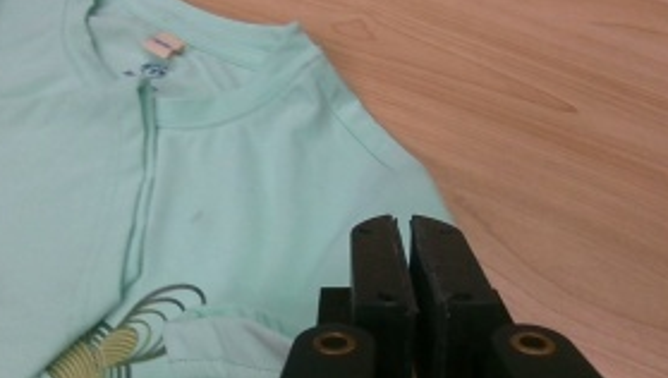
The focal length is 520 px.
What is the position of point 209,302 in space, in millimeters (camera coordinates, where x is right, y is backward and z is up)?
(-45, -190, -42)

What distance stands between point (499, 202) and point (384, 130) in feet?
0.177

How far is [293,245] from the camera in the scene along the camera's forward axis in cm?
19.6

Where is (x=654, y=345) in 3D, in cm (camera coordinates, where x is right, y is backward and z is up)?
(10.6, -16.4, -5.2)

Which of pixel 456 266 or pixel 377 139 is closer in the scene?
pixel 456 266

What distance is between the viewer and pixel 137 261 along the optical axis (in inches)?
7.94

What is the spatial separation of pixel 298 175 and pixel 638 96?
0.459 ft

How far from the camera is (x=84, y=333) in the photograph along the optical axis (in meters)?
0.192

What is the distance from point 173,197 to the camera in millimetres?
212

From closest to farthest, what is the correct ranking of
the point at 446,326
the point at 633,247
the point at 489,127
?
the point at 446,326, the point at 633,247, the point at 489,127

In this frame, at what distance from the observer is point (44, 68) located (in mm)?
254

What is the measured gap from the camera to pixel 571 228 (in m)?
0.185

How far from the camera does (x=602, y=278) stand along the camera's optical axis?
0.577 ft

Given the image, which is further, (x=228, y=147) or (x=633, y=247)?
(x=228, y=147)

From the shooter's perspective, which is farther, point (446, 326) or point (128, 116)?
point (128, 116)

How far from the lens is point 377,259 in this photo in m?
0.088

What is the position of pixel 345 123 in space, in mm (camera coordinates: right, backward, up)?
(5, -217, 27)

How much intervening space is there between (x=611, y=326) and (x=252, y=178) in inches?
5.60

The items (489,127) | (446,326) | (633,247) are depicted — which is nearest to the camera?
(446,326)

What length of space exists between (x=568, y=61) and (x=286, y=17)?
12.7 cm

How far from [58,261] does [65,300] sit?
0.056 ft

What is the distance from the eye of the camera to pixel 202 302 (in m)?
0.190

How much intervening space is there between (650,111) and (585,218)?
0.183 ft
